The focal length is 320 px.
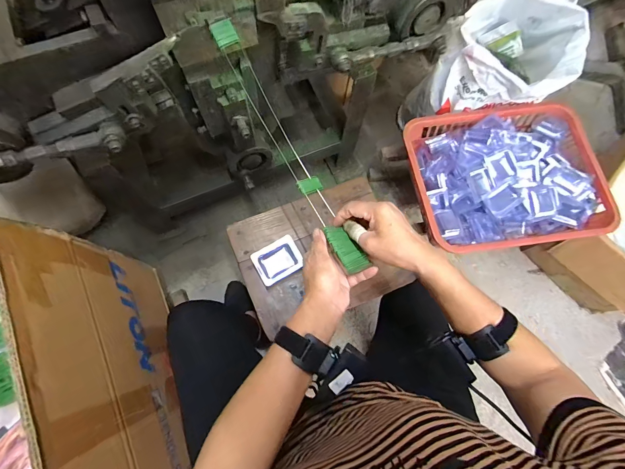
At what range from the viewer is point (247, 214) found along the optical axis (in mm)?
1130

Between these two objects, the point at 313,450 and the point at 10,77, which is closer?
the point at 313,450

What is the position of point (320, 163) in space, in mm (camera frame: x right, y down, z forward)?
(29, -265, 1205)

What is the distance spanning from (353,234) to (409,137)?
1.806ft

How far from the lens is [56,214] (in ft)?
2.99

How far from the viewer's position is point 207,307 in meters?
0.63

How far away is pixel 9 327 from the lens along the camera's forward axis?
1.134 ft

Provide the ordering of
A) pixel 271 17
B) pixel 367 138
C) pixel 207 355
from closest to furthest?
pixel 271 17 → pixel 207 355 → pixel 367 138

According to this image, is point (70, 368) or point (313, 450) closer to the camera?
point (313, 450)

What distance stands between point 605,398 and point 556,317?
11.34 inches

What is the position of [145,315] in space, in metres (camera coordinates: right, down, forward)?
(-0.344, 0.166, 0.661)

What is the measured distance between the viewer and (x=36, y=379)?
1.152 ft

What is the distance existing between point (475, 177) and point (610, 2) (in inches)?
83.17

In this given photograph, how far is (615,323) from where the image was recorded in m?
1.13

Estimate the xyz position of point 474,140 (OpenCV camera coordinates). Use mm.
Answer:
(443, -256, 878)

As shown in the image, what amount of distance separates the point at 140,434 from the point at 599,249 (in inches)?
46.50

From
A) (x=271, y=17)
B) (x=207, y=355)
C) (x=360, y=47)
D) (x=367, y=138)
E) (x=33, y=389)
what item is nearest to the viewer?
(x=33, y=389)

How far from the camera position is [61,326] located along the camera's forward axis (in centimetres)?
42.1

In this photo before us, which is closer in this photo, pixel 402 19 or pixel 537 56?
pixel 402 19

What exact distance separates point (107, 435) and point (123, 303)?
0.24m

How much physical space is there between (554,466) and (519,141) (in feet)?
2.87

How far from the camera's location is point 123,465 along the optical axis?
1.389 feet

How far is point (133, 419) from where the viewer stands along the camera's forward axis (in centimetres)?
48.3
